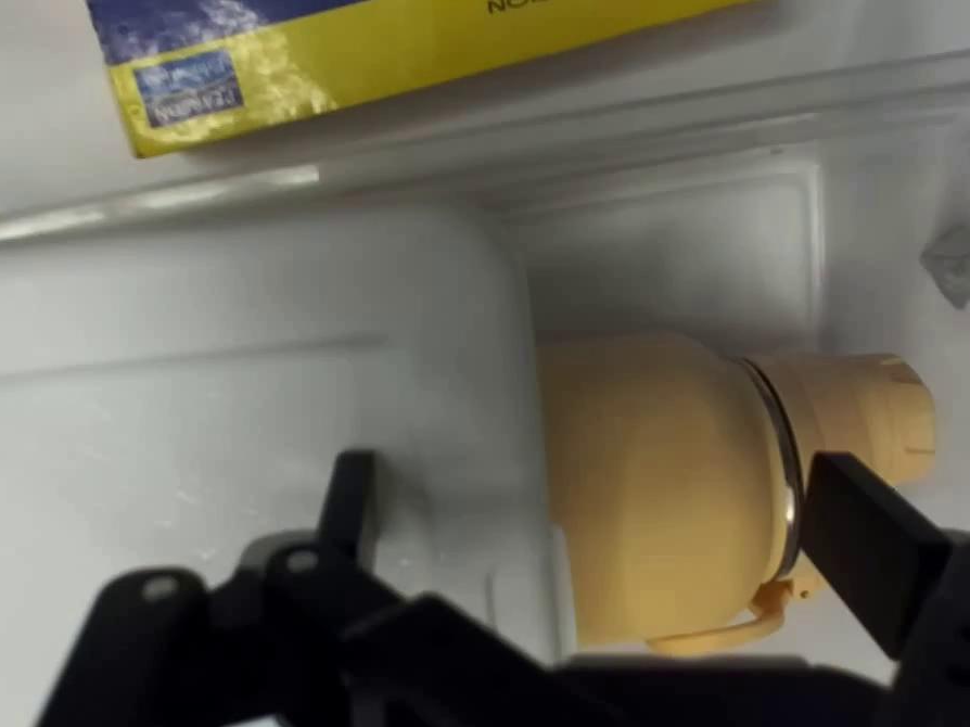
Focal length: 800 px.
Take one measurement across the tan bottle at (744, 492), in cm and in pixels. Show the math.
Actual size ~ 9.1 cm
Endpoints: (734, 359), (755, 638)
Size in pixels = sqrt((755 - 734)**2 + (638 - 359)**2) = 280 px
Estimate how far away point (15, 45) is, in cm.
24.2
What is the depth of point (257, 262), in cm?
14.1
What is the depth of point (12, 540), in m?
0.15
